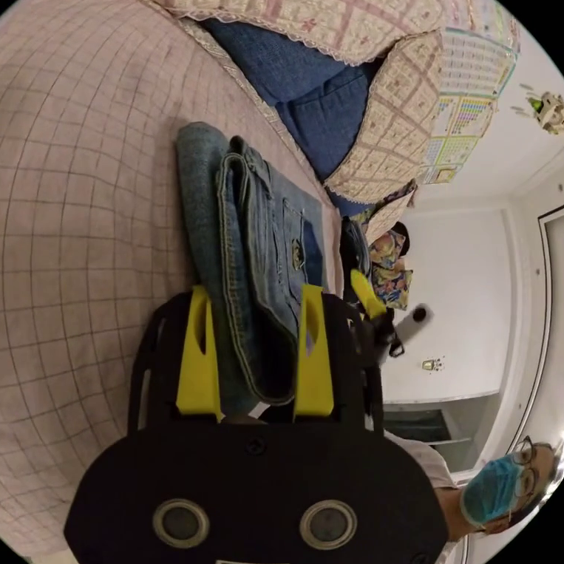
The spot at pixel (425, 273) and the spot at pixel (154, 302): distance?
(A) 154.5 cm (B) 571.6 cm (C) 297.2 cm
(C) 297.2 cm
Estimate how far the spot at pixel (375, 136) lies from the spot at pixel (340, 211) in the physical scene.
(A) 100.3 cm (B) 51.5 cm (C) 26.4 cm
(B) 51.5 cm
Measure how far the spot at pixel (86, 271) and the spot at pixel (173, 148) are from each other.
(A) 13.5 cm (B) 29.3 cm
(A) 13.5 cm
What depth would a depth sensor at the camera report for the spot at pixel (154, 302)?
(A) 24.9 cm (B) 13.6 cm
(B) 13.6 cm
